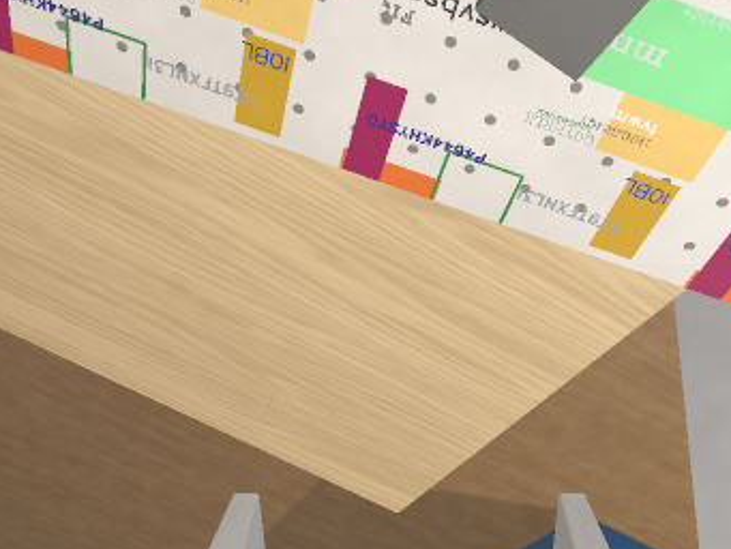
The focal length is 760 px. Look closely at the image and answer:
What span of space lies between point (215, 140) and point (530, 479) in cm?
164.6

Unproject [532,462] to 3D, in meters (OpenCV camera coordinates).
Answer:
(0.406, 0.456, 1.814)

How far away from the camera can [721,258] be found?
1.242 ft

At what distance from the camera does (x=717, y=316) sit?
93.8cm

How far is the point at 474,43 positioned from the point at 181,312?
0.271 metres

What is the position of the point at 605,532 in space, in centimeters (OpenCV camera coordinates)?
(61.8, 66.6, 190.9)

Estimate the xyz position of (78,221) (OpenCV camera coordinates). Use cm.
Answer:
(-17.3, -3.1, 46.8)

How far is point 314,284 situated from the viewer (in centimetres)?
45.9

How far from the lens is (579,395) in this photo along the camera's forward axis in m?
1.617

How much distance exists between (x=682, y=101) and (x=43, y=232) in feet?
1.227

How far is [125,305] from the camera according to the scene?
512mm

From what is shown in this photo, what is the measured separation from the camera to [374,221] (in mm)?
416

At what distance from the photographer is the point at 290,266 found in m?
0.454

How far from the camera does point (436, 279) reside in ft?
1.425

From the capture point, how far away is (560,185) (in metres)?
0.372
